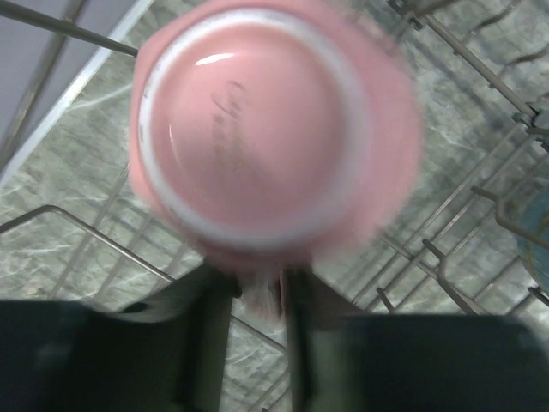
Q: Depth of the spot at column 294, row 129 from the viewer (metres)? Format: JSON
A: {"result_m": 0.102}
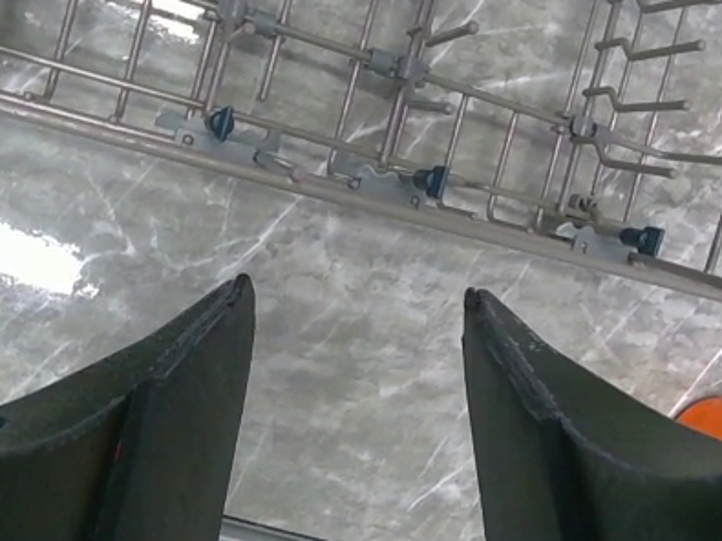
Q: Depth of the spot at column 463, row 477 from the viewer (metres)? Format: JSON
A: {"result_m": 0.440}
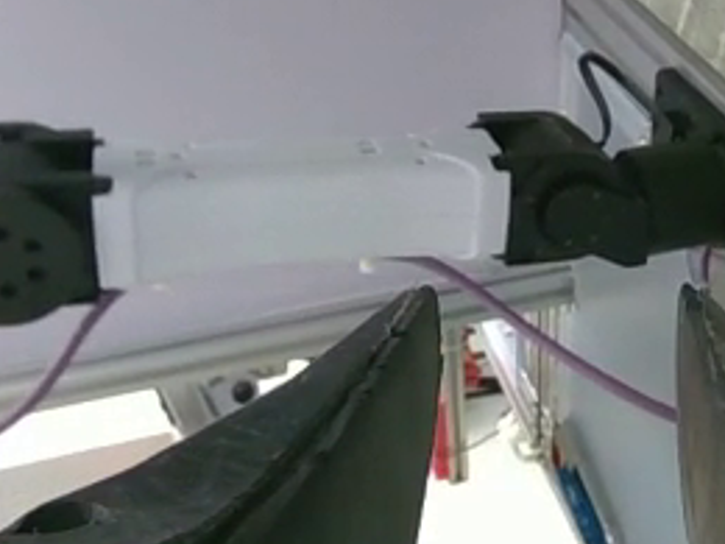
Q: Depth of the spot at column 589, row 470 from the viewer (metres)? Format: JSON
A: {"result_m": 1.011}
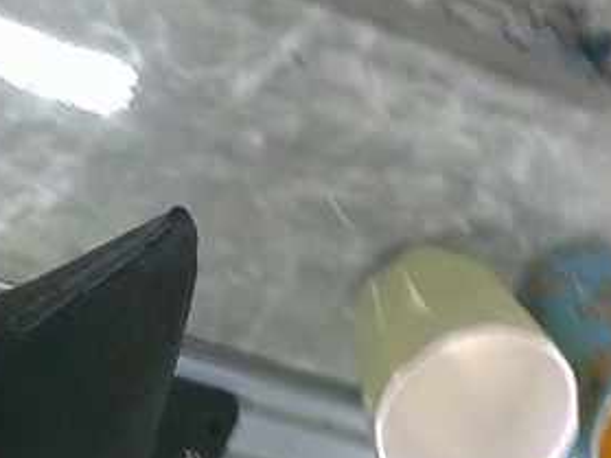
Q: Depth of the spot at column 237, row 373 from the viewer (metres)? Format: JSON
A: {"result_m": 0.444}
